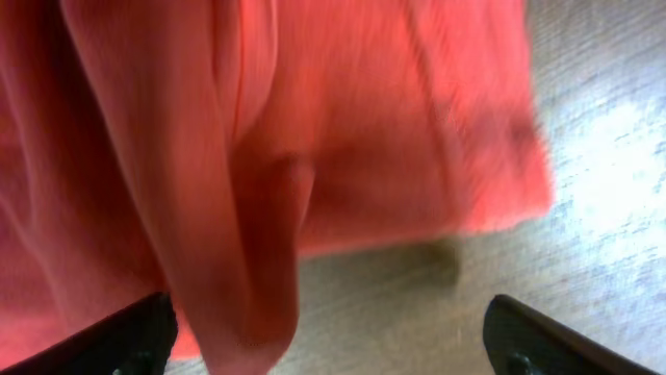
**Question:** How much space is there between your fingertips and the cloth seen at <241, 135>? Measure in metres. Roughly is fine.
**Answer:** approx 0.06 metres

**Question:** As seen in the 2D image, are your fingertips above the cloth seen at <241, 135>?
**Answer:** no

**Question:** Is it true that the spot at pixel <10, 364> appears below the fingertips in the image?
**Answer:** yes

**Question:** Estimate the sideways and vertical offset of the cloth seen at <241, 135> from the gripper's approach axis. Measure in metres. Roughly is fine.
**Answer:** 0.02 metres left, 0.04 metres up

